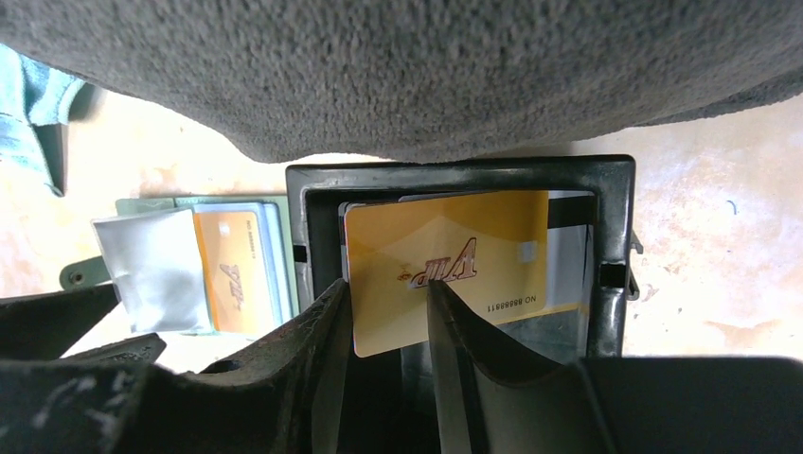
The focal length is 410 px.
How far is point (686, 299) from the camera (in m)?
0.184
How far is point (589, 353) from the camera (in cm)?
14.9
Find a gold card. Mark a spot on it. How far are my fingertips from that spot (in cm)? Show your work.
Where the fingertips would meet: at (390, 286), depth ≈ 14.9 cm
Gold card: at (467, 240), depth ≈ 14.2 cm
Forward = object depth - fingertip depth = 14.2 - 14.9 = -0.7 cm
Right of the fingertips ≈ 2.7 cm
Down from the fingertips ≈ -1.7 cm
Distance = √(forward² + right² + down²) = √((-0.7)² + 2.7² + (-1.7)²) = 3.3 cm
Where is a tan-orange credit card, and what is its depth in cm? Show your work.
Pixel: (226, 229)
Edges: (224, 212), (244, 333)
Span in the image = √((244 - 224)² + (333 - 212)²) = 123 px
Physical span ≈ 8.4 cm
Distance = focal length · physical span / span in the image = 410 · 8.4 / 123 = 28.0 cm
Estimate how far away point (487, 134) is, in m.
0.072
